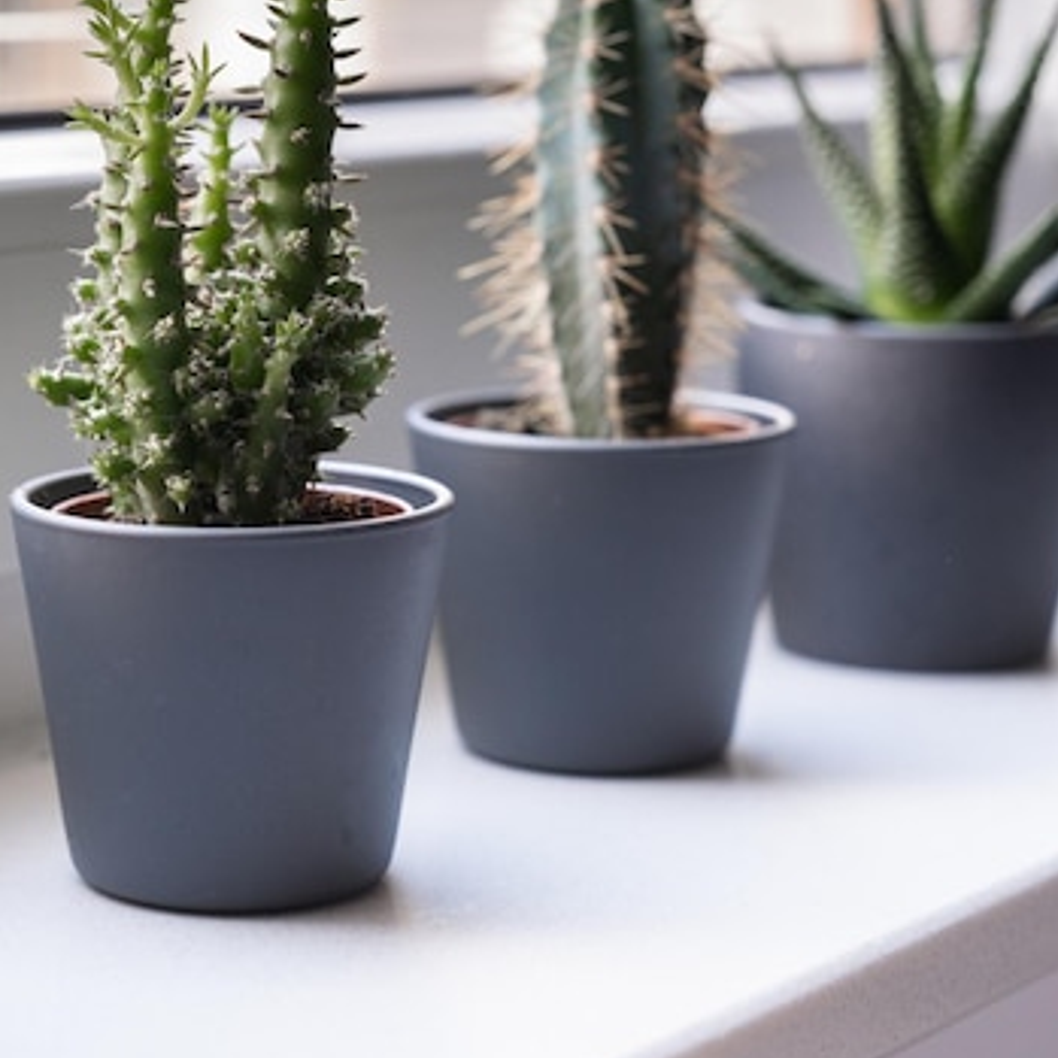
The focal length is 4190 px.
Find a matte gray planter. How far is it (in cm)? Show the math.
Position in the image: (231, 692)
Opposite edges: (207, 910), (250, 529)
Size in pixels = sqrt((250 - 207)**2 + (910 - 529)**2) = 383 px
True size ~ 6.6 cm
Distance = focal length * true size / size in pixels = 4190 * 6.6 / 383 = 72.2 cm
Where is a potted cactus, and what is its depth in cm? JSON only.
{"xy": [222, 486], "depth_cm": 71.9}
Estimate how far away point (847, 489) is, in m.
0.901
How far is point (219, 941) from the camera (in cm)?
71.5
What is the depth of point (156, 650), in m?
0.711
